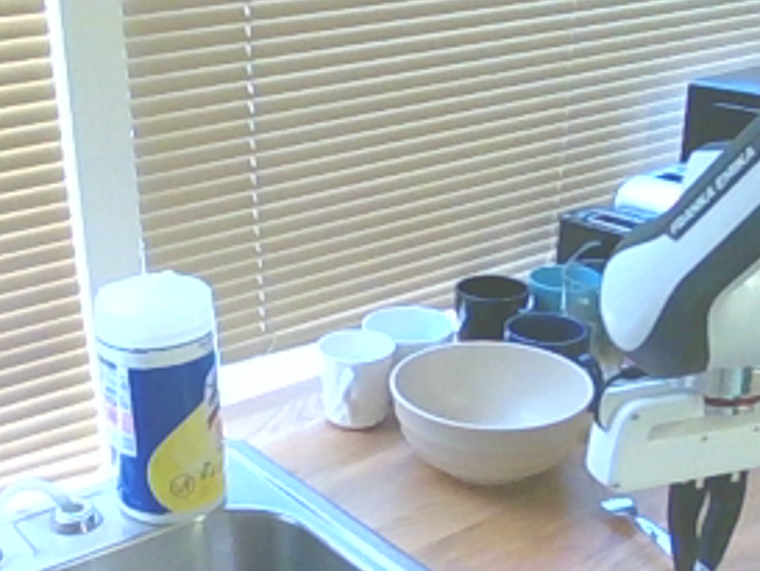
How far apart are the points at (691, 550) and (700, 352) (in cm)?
26.2
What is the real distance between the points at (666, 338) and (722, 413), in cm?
19.7
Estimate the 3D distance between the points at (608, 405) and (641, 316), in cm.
15.4
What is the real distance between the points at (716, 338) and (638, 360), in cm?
4.7
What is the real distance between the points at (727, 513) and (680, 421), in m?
0.104
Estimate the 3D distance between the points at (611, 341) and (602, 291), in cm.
3.3
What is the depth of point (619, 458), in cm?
80.7
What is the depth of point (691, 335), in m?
0.655
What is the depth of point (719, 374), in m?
0.779
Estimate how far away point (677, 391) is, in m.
0.802
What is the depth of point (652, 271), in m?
0.656
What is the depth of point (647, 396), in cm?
79.7
